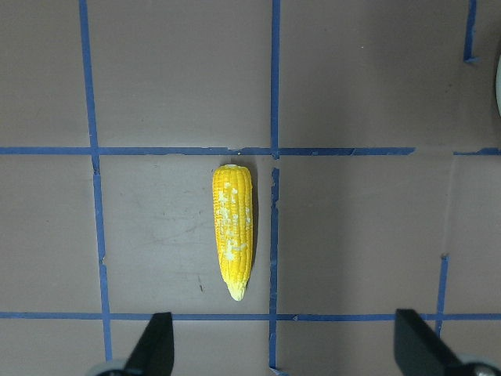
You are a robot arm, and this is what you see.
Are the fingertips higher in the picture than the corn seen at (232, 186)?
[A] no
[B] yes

[A]

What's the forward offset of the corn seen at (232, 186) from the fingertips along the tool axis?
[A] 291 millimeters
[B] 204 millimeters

[A]

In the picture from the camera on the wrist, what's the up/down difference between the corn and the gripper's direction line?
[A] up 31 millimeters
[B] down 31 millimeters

[A]

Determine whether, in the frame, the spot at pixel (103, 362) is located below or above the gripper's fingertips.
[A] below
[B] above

[A]

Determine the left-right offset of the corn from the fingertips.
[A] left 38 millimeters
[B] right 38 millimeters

[A]

